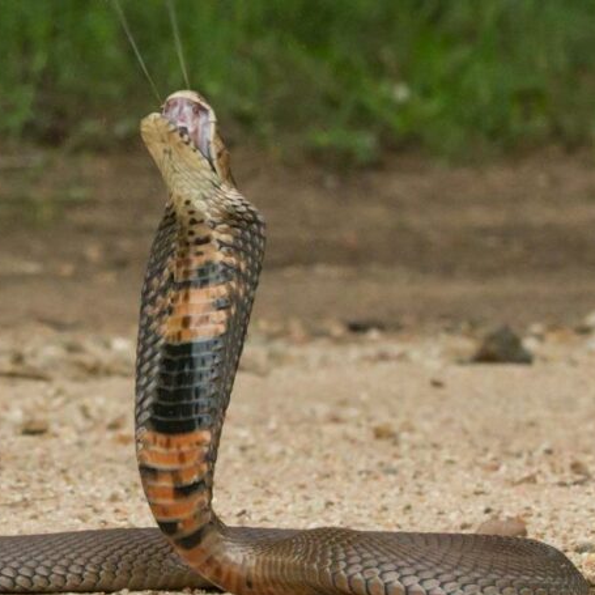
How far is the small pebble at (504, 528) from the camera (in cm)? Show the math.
Edges: (476, 527), (527, 530)
Physical span ≈ 13.3 cm
Apparent span = √((527 - 476)² + (530 - 527)²) = 51 px
Focal length ≈ 2010 px
Depth = focal length × physical span / apparent span = 2010 × 13.3 / 51 = 524.2 cm
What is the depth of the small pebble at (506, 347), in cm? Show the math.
Edges: (471, 356), (533, 358)
Physical span ≈ 26.8 cm
Apparent span = √((533 - 471)² + (358 - 356)²) = 62 px
Depth = focal length × physical span / apparent span = 2010 × 26.8 / 62 = 868.8 cm
